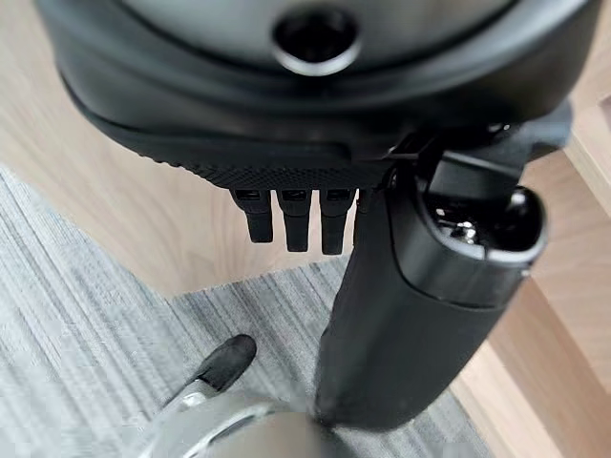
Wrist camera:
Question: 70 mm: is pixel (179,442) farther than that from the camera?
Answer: Yes

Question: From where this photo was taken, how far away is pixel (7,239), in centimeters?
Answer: Pixel (7,239) sits about 49.6 cm away.

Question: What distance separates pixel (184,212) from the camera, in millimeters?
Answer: Its depth is about 201 mm.

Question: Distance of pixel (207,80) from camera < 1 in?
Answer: No

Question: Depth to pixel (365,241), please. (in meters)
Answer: The depth is 0.068 m.

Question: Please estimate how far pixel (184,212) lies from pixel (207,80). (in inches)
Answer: Roughly 6.8 in.

